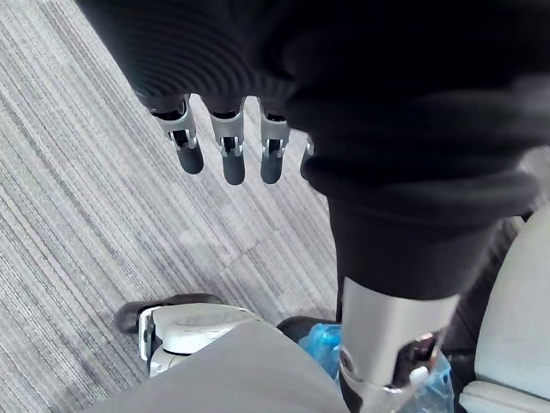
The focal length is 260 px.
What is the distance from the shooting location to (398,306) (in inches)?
2.52

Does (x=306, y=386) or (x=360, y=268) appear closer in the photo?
(x=360, y=268)

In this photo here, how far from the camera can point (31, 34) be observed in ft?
1.547

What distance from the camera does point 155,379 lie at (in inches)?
6.50

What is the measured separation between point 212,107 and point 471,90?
8.3 centimetres

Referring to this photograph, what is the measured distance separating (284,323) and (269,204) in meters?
0.256

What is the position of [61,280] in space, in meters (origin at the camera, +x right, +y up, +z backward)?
(-0.366, -0.108, -0.437)

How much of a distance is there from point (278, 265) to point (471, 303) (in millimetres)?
597

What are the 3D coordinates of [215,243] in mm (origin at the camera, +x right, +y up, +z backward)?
(-133, -57, -529)

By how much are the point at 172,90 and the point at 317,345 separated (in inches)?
14.34

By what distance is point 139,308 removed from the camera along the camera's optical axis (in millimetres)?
442

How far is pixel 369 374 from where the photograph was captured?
0.077m

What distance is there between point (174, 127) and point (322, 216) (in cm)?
53.5

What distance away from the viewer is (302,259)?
0.598 meters

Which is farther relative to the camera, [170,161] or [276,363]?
[170,161]

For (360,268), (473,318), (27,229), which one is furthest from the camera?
(473,318)

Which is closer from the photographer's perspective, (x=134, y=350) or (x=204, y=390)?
(x=204, y=390)

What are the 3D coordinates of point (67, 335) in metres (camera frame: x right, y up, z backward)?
(-0.351, -0.197, -0.430)

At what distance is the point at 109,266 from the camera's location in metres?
0.463

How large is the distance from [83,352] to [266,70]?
559mm

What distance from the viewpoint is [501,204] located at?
52 millimetres

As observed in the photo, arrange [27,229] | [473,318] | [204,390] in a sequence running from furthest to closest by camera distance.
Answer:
1. [473,318]
2. [27,229]
3. [204,390]

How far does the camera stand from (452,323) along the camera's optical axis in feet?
2.391
